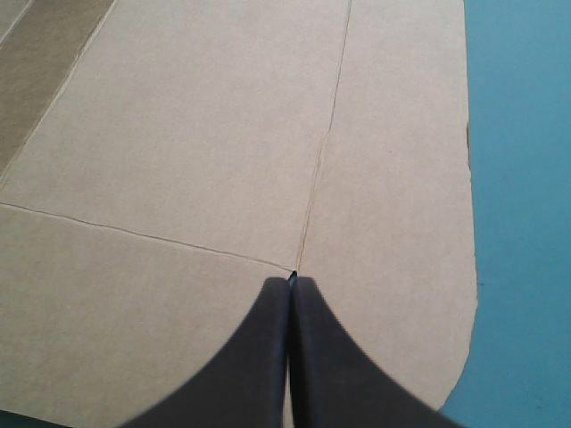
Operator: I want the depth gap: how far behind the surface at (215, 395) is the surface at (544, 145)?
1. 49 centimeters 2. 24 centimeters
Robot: 2. 24 centimeters
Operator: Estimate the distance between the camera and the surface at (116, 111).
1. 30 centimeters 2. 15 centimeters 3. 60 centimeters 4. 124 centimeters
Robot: 1. 30 centimeters
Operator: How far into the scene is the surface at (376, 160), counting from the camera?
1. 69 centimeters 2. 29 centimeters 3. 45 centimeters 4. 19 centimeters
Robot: 2. 29 centimeters
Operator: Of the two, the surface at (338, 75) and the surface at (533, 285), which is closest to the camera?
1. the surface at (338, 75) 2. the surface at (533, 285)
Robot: 2. the surface at (533, 285)
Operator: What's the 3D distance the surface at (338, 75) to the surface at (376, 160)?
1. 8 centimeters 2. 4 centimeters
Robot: 1. 8 centimeters
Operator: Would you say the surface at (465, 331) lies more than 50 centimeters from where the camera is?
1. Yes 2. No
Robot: 2. No
